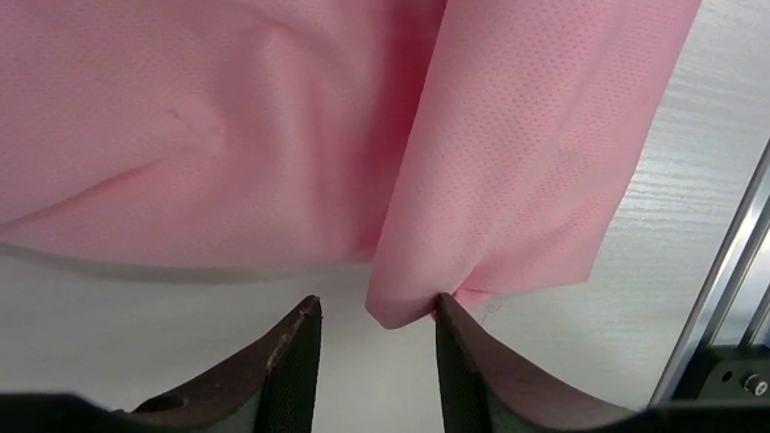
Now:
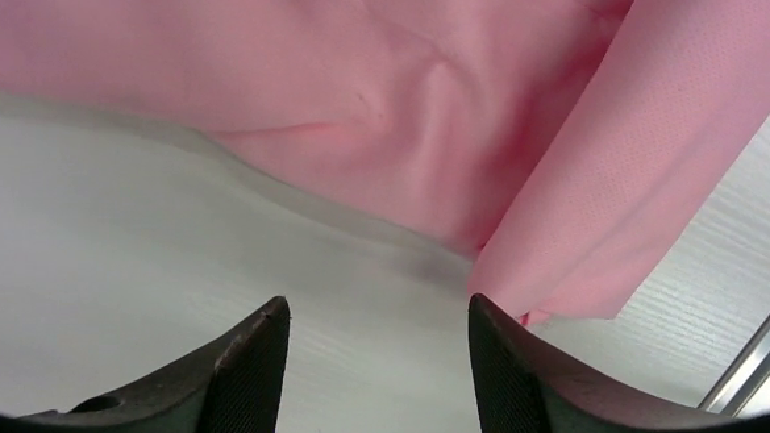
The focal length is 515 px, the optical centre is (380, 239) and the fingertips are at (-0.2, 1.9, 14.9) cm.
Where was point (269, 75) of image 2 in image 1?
[25, 124]
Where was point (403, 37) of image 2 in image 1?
[204, 9]
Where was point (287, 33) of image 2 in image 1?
[25, 52]
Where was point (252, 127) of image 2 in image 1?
[20, 212]
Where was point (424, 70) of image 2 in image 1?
[253, 48]
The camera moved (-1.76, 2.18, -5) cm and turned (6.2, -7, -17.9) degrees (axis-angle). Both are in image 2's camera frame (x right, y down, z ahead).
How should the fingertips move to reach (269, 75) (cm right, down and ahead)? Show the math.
Match in image 1: (25, 124)
Lens distortion: small
Without the rotation = (25, 124) rotated by (-6.2, 7, 17.9) degrees = (156, 102)
Parallax in x = 156 − 269 = -113 px
Pixels from centre = 156 − 380 = -224 px
Depth = (focal length × move right − pixels from centre × move ahead) / parallax = (515 × (-1.76) − (-224) × (-5)) / (-113) = (-906.4 − 1120) / (-113) = -2026.4 / (-113) = 17.9 cm
Right of the camera = (x − centre x) × depth / focal length = (269 − 380) × 17.9 / 515 = -3.9 cm
Down from the camera = (y − centre y) × depth / focal length = (75 − 239) × 17.9 / 515 = -5.7 cm
Offset = (right, down, depth) − fingertips = (-3.9, -5.7, 17.9) − (-0.2, 1.9, 14.9) = (-3.7, -7.6, 3.0) cm
Between the fingers? no
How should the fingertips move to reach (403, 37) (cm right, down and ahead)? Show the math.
Match in image 1: (204, 9)
Lens distortion: small
Without the rotation = (204, 9) rotated by (-6.2, 7, 17.9) degrees = (341, 47)
Parallax in x = 341 − 403 = -62 px
Pixels from centre = 341 − 380 = -39 px
Depth = (focal length × move right − pixels from centre × move ahead) / parallax = (515 × (-1.76) − (-39) × (-5)) / (-62) = (-906.4 − 195) / (-62) = -1101.4 / (-62) = 17.8 cm
Right of the camera = (x − centre x) × depth / focal length = (403 − 380) × 17.8 / 515 = 0.8 cm
Down from the camera = (y − centre y) × depth / focal length = (37 − 239) × 17.8 / 515 = -7.0 cm
Offset = (right, down, depth) − fingertips = (0.8, -7.0, 17.8) − (-0.2, 1.9, 14.9) = (1.0, -8.9, 2.9) cm
Between the fingers? no
